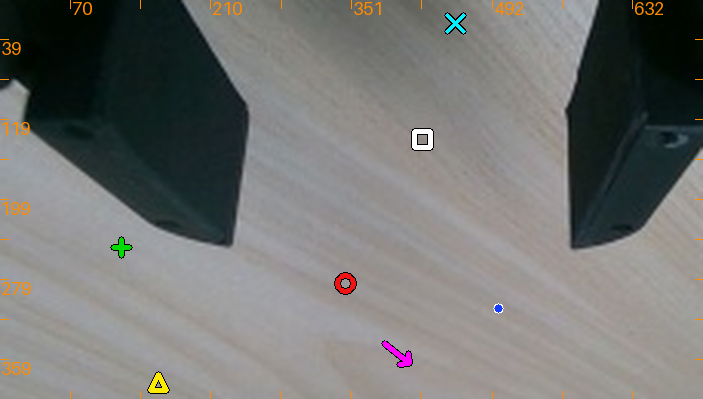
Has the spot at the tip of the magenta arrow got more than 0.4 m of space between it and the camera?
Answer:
nope
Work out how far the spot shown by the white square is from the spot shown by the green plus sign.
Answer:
0.069 m or so.
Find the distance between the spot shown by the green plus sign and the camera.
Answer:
About 0.153 m from the camera.
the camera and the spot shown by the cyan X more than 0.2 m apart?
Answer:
nope
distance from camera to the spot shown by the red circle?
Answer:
0.161 m from the camera.
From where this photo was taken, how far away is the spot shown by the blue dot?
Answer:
Close to 0.168 m.
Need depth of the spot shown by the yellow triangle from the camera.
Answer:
Roughly 0.173 m from the viewpoint.
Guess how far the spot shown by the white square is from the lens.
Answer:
Roughly 0.144 m.
